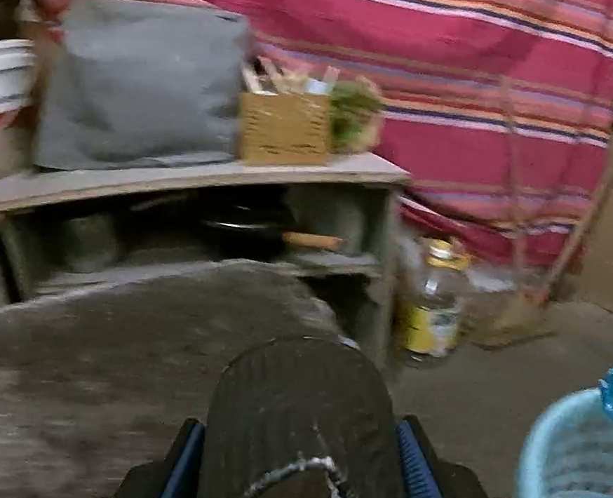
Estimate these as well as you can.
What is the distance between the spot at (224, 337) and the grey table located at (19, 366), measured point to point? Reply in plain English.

Between the spot at (224, 337) and the grey table located at (19, 366), the distance is 18.3 centimetres.

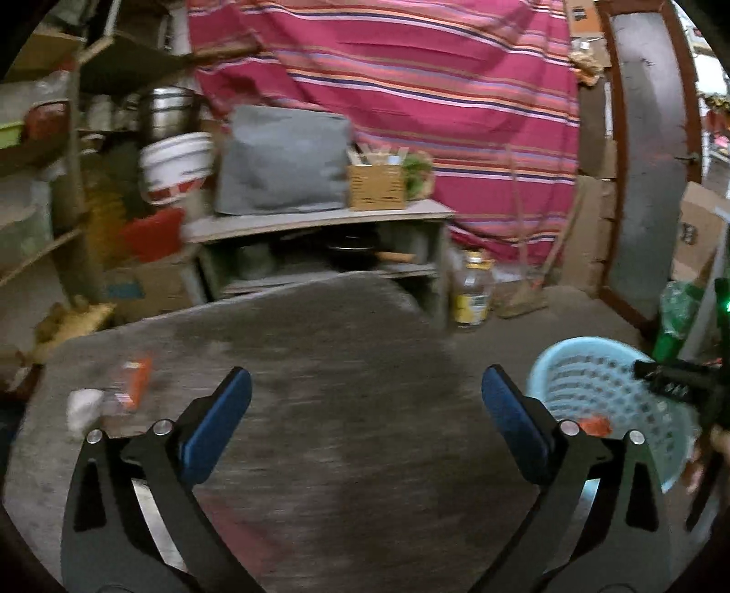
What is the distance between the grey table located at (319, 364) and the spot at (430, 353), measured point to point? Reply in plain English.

Between the grey table located at (319, 364) and the spot at (430, 353), the distance is 12.9 centimetres.

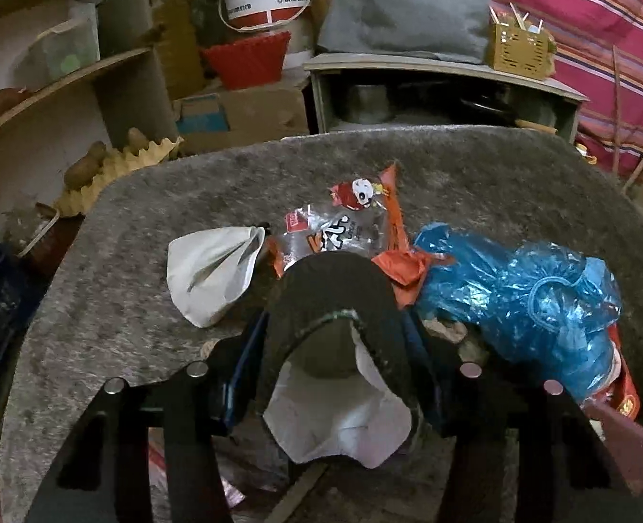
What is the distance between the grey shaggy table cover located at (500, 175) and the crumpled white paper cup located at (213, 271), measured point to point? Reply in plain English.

Between the grey shaggy table cover located at (500, 175) and the crumpled white paper cup located at (213, 271), the distance is 29.5 centimetres.

